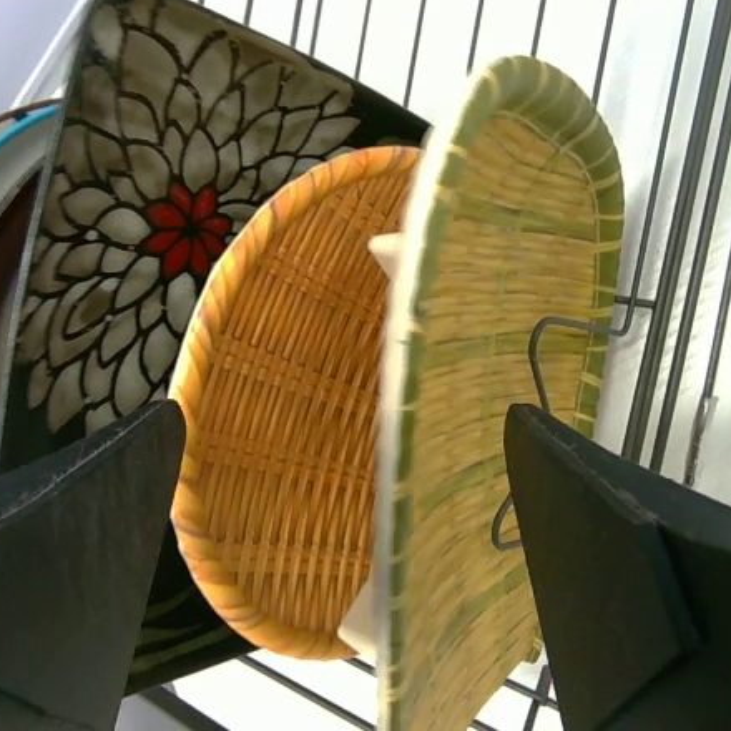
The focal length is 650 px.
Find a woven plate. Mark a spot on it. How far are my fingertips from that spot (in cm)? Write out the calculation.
Where the fingertips would meet: at (342, 416), depth: about 14.9 cm
Woven plate: at (276, 372), depth: about 19.4 cm
Forward = object depth - fingertip depth = 19.4 - 14.9 = 4.5 cm
Right of the fingertips: about -2.1 cm
Down from the fingertips: about -0.8 cm
Total distance = sqrt(forward^2 + right^2 + down^2) = sqrt(4.5^2 + (-2.1)^2 + (-0.8)^2) = 5.0 cm
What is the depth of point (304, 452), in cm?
20.9
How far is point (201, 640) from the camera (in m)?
0.209
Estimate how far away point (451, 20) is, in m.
0.319
